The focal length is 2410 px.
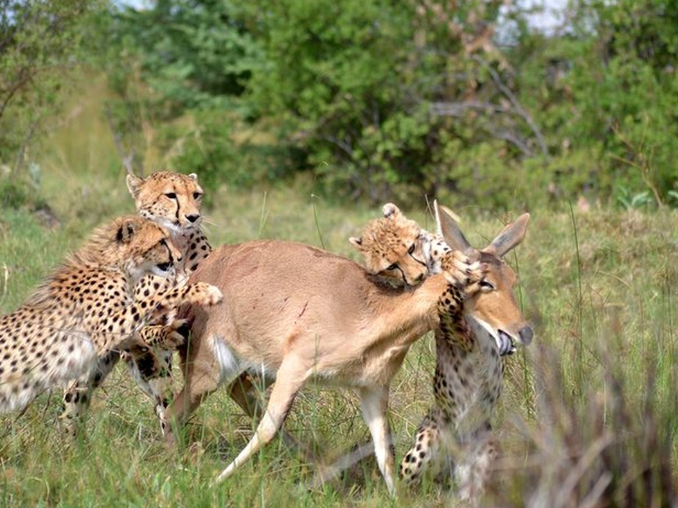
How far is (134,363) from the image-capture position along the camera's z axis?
11.3m

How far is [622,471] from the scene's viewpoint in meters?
7.30

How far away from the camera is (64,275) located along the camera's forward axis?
1171cm

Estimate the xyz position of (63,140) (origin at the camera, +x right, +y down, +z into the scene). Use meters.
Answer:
(-3.80, -1.56, 33.20)

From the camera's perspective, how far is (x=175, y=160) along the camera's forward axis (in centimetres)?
2605

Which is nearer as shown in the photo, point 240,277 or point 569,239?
point 240,277

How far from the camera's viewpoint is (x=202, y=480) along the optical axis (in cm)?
935

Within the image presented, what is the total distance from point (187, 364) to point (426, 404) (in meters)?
1.55

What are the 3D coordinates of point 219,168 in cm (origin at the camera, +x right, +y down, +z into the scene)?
(-136, -97, 2731)

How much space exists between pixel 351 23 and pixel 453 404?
17056 mm

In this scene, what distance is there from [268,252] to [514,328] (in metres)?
1.75

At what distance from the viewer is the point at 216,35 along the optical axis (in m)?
30.9

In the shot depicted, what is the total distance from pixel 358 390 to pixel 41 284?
2197 mm

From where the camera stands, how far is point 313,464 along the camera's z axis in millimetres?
9866

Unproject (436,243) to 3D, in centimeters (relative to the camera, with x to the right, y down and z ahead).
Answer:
(43, -5, 1058)

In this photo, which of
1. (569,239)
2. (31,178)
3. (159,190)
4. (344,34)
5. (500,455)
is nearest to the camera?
(500,455)

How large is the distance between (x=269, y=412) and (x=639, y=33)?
14175 mm

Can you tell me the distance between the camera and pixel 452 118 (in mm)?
28101

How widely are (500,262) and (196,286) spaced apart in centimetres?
159

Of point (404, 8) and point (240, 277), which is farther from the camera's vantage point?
point (404, 8)

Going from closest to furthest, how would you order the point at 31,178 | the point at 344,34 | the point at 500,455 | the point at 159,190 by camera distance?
the point at 500,455 < the point at 159,190 < the point at 31,178 < the point at 344,34

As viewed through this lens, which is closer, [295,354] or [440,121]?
[295,354]

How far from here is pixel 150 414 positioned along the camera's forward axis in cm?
1132
